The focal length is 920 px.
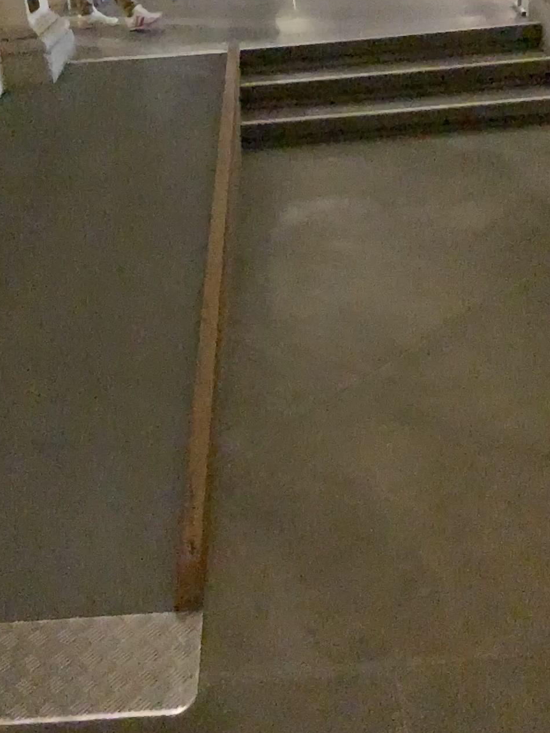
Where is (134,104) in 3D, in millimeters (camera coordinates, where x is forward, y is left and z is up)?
(4860, 747, 1397)

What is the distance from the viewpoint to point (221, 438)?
2.64m

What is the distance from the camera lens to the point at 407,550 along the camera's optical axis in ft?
7.12

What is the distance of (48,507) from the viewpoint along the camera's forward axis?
2336mm

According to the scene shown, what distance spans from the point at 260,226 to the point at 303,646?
247 cm

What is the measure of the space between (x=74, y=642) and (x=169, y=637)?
0.20m

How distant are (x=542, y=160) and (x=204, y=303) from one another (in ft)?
7.66

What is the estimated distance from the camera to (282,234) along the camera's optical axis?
13.0 ft

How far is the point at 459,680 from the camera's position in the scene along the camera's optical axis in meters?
1.83

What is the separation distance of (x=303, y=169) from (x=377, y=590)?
3103mm

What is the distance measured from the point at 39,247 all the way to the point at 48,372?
888 mm

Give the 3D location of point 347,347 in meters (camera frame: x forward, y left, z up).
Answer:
(3.05, -0.24, 0.06)

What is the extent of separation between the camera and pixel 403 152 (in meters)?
4.92

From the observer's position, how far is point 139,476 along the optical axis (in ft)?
7.89

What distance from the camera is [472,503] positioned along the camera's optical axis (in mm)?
2302

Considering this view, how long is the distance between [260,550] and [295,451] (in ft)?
1.34

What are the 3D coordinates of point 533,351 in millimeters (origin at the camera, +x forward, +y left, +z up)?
(2937, -823, 49)

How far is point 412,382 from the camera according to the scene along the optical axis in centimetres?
283
